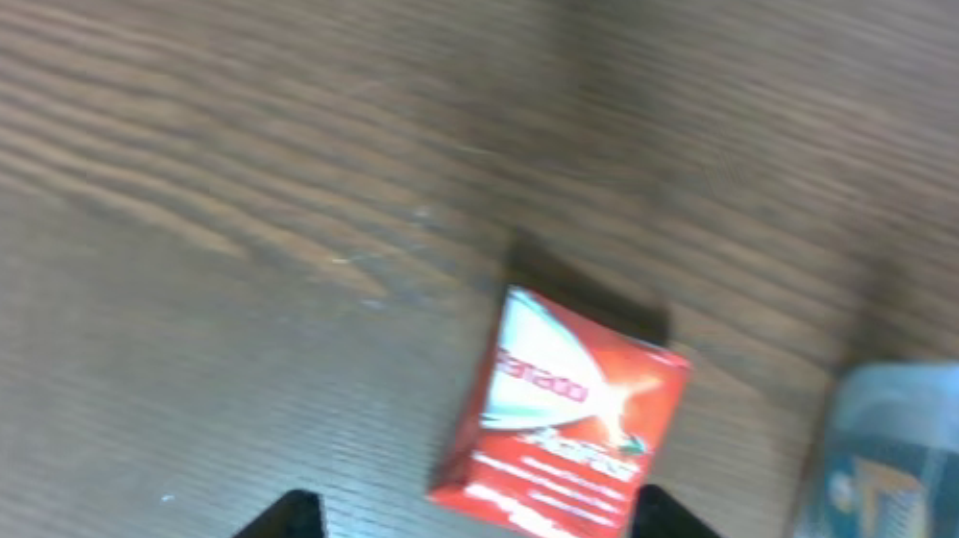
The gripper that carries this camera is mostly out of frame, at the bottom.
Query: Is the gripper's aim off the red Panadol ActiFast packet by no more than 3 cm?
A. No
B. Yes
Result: A. No
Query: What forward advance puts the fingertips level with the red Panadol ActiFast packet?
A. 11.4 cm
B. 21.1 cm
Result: A. 11.4 cm
